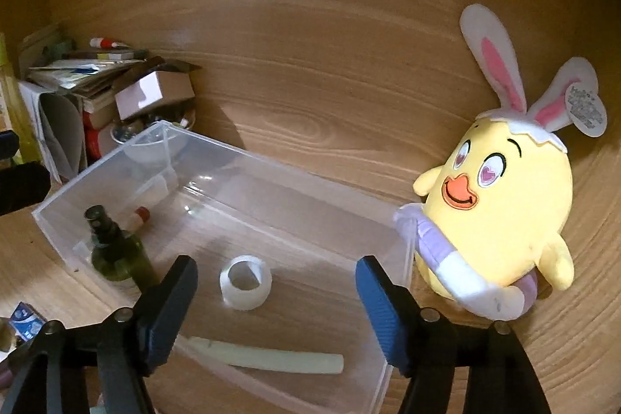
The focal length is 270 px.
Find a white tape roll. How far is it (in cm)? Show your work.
Pixel: (244, 300)
Edges: (220, 282), (271, 282)
Apparent size = 271 − 220 = 51 px
Real size ≈ 3.7 cm
Distance = focal length × real size ÷ apparent size = 270 × 3.7 ÷ 51 = 19.6 cm
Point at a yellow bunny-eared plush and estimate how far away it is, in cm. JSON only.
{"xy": [504, 226], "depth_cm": 13.9}
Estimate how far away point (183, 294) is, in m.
0.092
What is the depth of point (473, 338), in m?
0.059
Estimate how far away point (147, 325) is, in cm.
6.7
